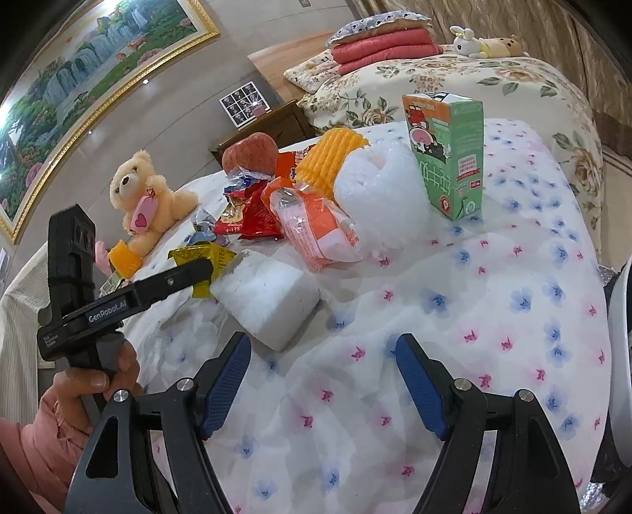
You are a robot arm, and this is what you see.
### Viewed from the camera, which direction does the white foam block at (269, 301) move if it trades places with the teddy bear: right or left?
left

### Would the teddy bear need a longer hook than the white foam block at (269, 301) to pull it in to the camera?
yes

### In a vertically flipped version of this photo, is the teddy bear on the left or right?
left

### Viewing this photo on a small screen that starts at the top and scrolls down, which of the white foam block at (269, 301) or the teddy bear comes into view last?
the white foam block

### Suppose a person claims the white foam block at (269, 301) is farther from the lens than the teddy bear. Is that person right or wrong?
wrong

